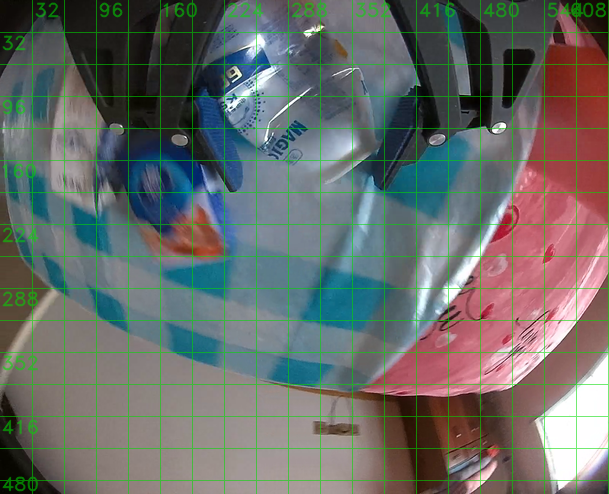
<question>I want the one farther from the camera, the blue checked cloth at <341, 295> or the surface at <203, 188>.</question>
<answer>blue checked cloth at <341, 295></answer>
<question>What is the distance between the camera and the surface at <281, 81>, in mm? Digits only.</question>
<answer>89</answer>
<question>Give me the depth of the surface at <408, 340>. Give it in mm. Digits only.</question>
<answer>179</answer>
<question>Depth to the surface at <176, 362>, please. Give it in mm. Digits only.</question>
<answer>1007</answer>
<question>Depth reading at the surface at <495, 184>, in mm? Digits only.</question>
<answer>115</answer>
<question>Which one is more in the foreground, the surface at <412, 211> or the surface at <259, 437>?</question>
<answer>surface at <412, 211></answer>
